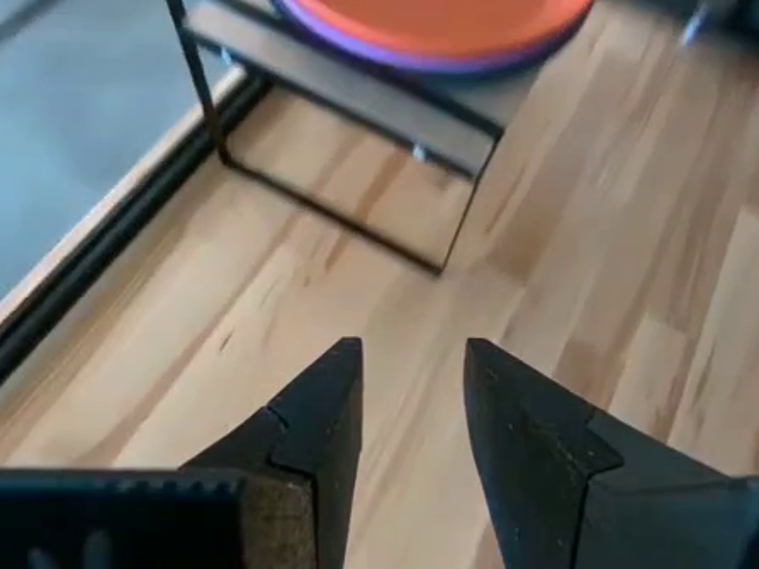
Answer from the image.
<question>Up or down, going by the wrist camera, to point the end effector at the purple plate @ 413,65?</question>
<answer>Should be up.</answer>
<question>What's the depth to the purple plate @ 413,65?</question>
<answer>27.2 cm from the camera.</answer>
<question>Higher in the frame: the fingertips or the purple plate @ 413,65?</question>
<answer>In the frame, the purple plate @ 413,65 appears higher than the fingertips.</answer>
